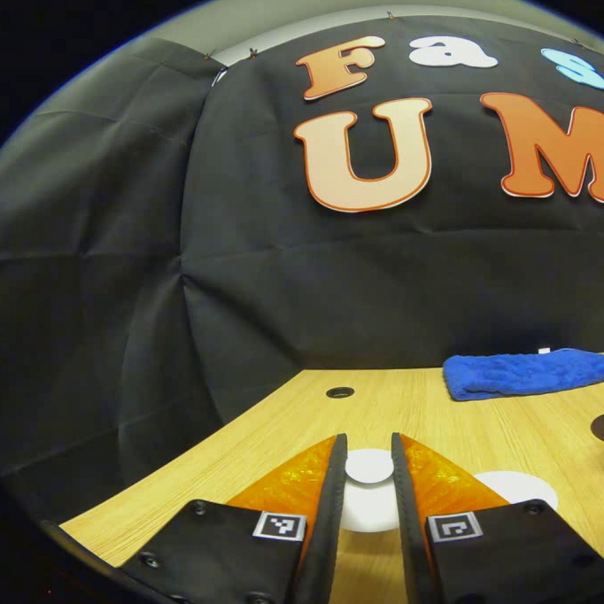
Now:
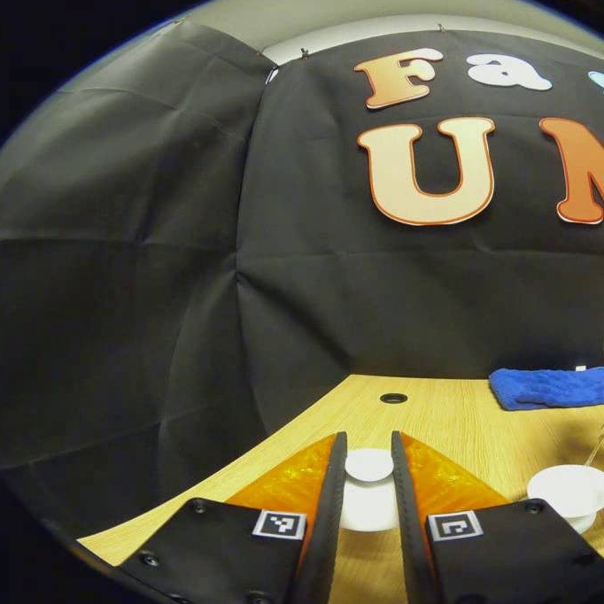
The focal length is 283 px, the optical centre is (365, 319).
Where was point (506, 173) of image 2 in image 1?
[445, 151]
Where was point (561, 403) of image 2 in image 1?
[518, 391]
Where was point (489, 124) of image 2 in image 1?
[426, 103]
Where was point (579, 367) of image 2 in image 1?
[542, 349]
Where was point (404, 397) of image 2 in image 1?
[351, 390]
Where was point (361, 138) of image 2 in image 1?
[298, 130]
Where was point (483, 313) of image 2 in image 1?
[430, 299]
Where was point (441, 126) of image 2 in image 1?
[376, 110]
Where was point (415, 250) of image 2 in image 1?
[356, 238]
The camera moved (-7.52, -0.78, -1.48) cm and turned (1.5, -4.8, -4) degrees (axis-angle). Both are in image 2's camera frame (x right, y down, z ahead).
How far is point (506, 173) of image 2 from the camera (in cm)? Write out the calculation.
Match in image 1: (445, 151)
Lens distortion: too large to triangulate
Depth by eye ≈ 49.3 cm
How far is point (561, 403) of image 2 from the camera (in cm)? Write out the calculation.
Match in image 1: (518, 391)
Lens distortion: too large to triangulate
Depth by eye ≈ 41.7 cm
